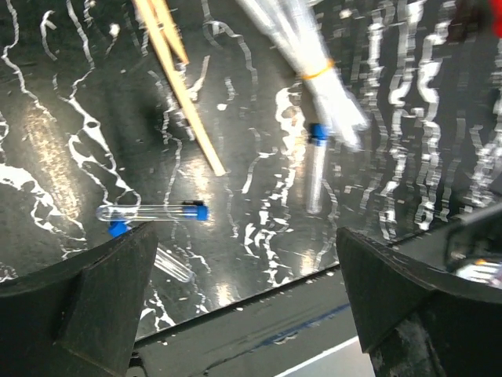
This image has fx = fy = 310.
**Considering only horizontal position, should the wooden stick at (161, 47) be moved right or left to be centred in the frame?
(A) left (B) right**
(B) right

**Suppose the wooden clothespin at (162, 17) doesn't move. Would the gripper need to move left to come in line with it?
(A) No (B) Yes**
(B) Yes

